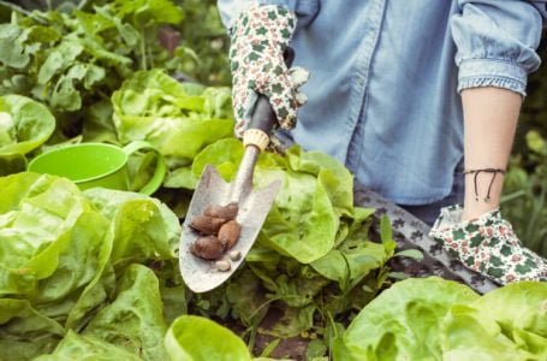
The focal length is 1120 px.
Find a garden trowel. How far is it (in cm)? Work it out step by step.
Position in the image: (230, 195)
Edge pixels: (194, 291), (292, 55)
Apparent size = sqrt((292 - 194)**2 + (291 - 55)**2) = 256 px
Physical size ~ 27.0 cm
Depth = focal length * physical size / apparent size = 1120 * 27.0 / 256 = 118.1 cm
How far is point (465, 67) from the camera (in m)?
1.232
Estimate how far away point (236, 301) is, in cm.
116.5
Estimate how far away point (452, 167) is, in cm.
145.7
